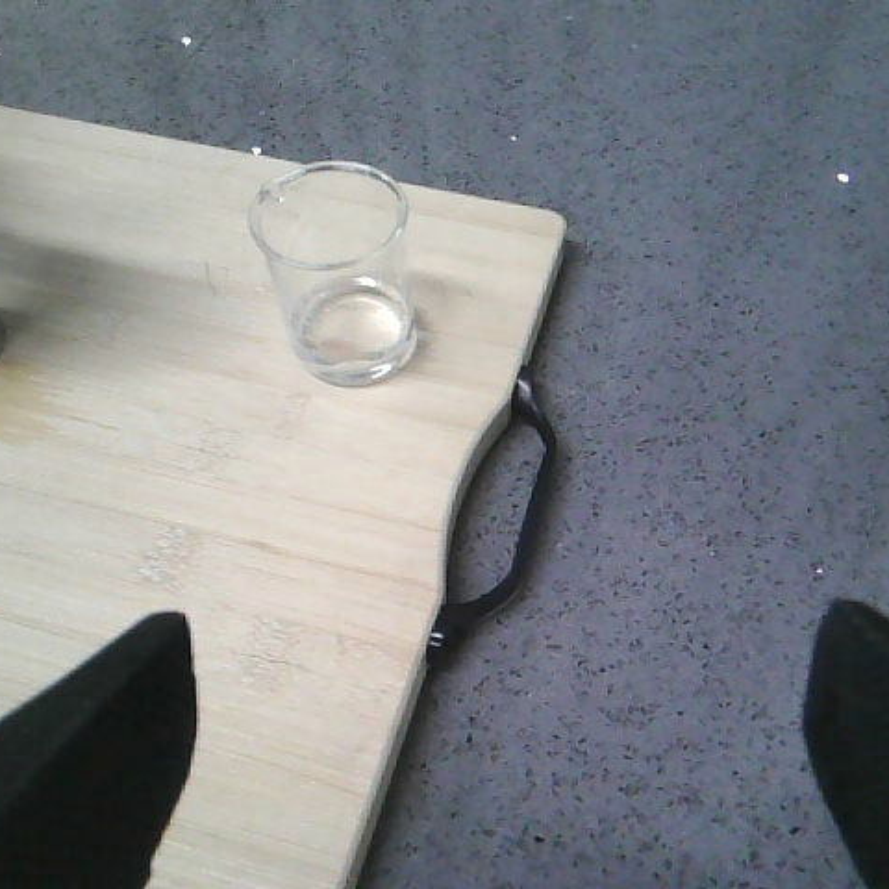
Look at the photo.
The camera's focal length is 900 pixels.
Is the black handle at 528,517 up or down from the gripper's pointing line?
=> Down.
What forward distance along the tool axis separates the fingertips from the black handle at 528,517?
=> About 0.164 meters.
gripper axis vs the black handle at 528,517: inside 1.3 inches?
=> No.
